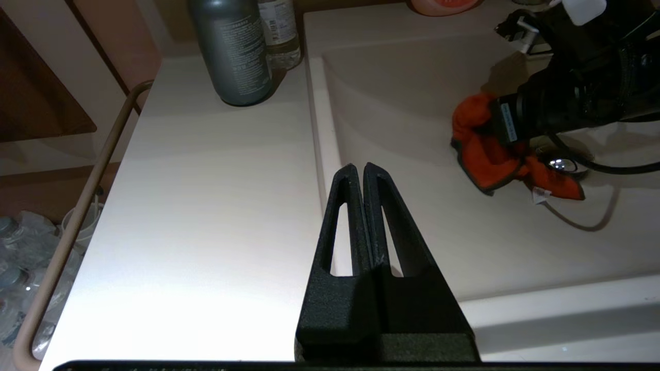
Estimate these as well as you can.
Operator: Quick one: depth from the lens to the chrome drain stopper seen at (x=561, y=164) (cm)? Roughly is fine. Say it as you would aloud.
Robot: forty-one centimetres
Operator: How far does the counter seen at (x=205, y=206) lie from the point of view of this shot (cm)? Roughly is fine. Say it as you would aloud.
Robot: thirty-four centimetres
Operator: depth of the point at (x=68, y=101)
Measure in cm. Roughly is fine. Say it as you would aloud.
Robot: fifty-six centimetres
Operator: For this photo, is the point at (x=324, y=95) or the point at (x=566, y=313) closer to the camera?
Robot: the point at (x=566, y=313)
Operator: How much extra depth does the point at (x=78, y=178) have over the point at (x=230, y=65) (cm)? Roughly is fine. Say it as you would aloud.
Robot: thirty-three centimetres
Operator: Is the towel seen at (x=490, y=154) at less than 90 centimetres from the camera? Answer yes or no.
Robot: yes
